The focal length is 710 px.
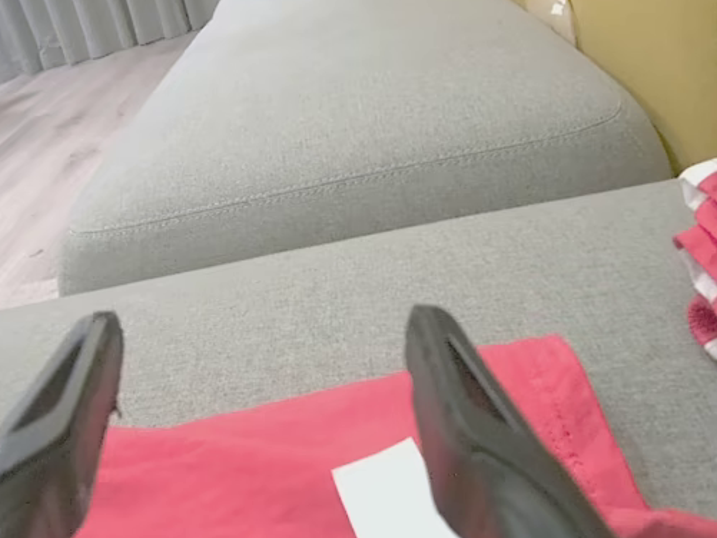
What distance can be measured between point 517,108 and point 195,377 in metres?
0.422

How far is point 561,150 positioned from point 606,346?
0.356 metres

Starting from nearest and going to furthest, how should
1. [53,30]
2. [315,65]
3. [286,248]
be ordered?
1. [286,248]
2. [315,65]
3. [53,30]

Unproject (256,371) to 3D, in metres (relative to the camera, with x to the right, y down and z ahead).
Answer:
(-0.044, 0.044, 0.302)

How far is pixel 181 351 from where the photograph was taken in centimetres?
32.8

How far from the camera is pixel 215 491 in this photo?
0.220m

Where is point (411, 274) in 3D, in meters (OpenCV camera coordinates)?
(0.026, 0.003, 0.360)

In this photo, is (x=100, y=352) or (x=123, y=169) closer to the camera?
(x=100, y=352)

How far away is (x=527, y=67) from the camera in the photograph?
69.7 centimetres

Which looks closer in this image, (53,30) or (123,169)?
(123,169)

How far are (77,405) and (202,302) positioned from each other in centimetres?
29.4

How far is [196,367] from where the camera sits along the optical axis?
1.027ft

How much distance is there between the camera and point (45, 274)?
136.4 centimetres

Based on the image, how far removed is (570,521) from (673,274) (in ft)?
0.884

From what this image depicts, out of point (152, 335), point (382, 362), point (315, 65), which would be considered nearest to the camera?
point (382, 362)

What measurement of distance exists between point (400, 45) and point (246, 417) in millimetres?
645

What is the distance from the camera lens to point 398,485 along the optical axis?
0.193 metres

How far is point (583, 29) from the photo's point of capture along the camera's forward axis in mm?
834

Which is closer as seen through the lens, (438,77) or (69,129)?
(438,77)

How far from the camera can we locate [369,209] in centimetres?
60.2

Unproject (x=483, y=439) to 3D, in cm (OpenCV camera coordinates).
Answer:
(1.4, 2.0, 8.4)

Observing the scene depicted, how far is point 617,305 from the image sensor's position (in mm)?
302

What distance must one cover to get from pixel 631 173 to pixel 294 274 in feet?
1.155
